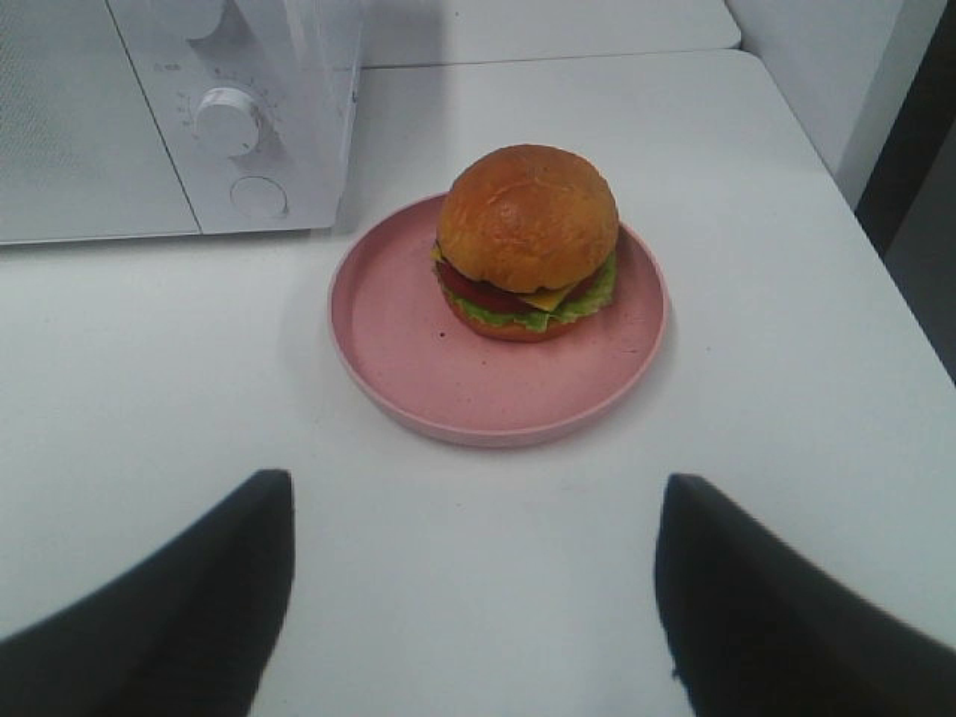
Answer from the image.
Query: Robot, how far forward along the gripper's pointing direction is the pink plate seen at (420, 360) from your fingertips?
Options: 12.2 in | 27.2 in | 18.2 in
Result: 12.2 in
Query: How far must the end effector travel sideways and vertically to aim directly at the white microwave seen at (226, 105)?
Options: left: 5.2 in; down: 1.6 in | right: 5.2 in; up: 1.6 in | right: 5.2 in; down: 1.6 in | left: 5.2 in; up: 1.6 in
Result: left: 5.2 in; up: 1.6 in
Query: How much more forward travel do the fingers need to be level with the white microwave seen at (226, 105)?
Options: 13.2 in | 9.0 in
Result: 13.2 in
Query: Please say if the pink plate seen at (420, 360) is on the left or right of the tool.
Options: right | left
Result: left
Query: Is the burger seen at (526, 241) less than 8 in from where the fingers end?
Options: Yes | No
Result: No
